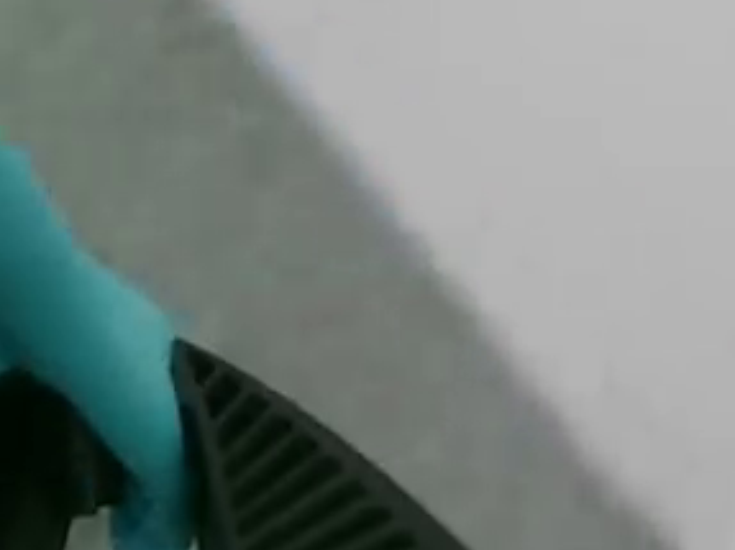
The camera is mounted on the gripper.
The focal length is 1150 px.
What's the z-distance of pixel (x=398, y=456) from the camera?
42.8 centimetres
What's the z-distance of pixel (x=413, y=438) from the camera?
43.9 centimetres
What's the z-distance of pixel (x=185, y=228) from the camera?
34.3 centimetres
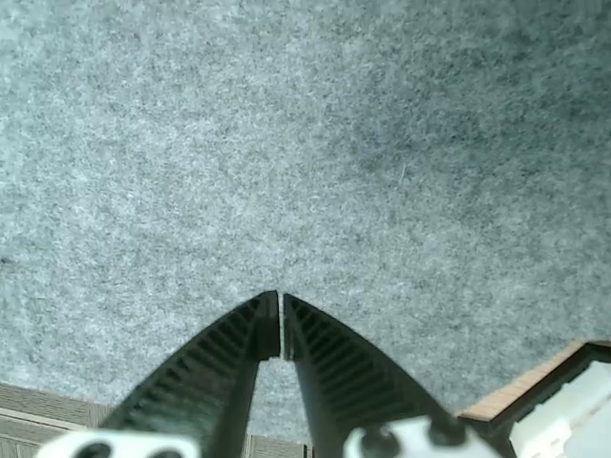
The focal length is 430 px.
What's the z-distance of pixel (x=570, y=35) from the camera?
15.3 centimetres
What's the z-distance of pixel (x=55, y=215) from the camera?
20.5 centimetres
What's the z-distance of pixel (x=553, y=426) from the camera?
19.1 centimetres
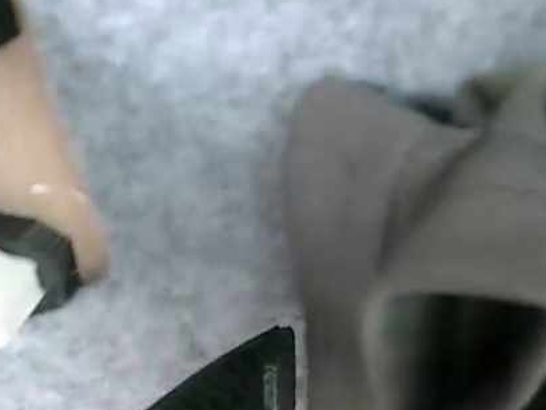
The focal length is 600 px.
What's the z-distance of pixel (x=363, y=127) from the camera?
8.2 centimetres
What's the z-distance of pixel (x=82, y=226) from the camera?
11.5 centimetres
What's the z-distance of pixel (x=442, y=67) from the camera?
7.6 centimetres
